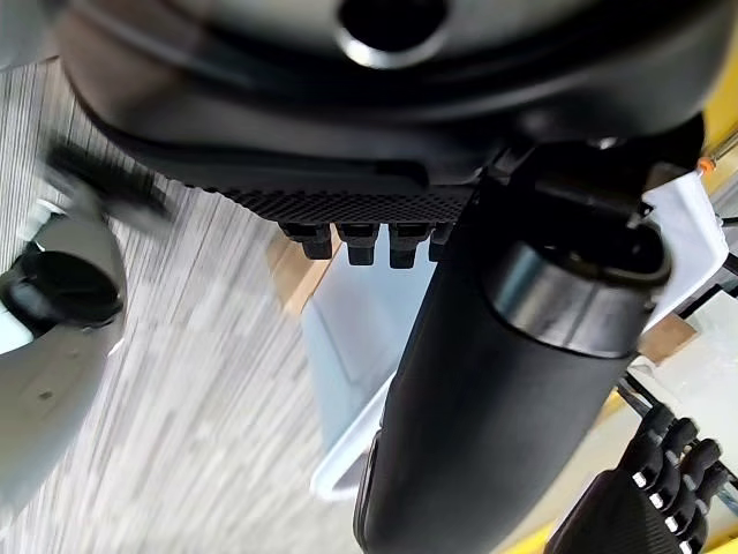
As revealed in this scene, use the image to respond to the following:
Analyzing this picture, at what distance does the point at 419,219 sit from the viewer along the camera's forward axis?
100 millimetres

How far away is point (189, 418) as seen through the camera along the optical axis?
977 millimetres

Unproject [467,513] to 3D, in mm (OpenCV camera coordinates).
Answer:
(18, 50, 79)

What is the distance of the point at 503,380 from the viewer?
0.064 meters

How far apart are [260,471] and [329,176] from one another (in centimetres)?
148.8

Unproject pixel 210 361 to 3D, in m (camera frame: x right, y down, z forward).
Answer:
(-0.443, 0.179, 0.876)

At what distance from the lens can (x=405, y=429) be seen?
8.2 centimetres

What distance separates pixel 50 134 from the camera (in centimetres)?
48.4

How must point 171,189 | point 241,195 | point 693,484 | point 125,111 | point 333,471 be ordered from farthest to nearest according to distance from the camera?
point 171,189, point 333,471, point 693,484, point 241,195, point 125,111

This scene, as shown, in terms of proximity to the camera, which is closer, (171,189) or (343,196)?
(343,196)

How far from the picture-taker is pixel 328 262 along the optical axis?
0.600m

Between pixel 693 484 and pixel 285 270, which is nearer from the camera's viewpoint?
pixel 693 484

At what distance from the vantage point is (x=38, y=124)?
472 millimetres

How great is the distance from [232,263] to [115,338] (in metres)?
0.370

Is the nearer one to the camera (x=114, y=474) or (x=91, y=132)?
(x=91, y=132)

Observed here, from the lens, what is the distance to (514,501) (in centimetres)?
7.6

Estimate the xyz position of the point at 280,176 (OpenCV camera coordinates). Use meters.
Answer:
(-0.019, -0.020, 0.063)

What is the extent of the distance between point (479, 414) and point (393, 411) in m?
0.025

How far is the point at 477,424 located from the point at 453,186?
47mm

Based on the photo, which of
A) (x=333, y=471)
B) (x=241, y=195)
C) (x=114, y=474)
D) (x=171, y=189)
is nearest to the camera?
(x=241, y=195)

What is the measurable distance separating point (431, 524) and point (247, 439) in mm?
1228

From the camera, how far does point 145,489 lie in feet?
3.600

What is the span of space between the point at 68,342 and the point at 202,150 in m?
0.360
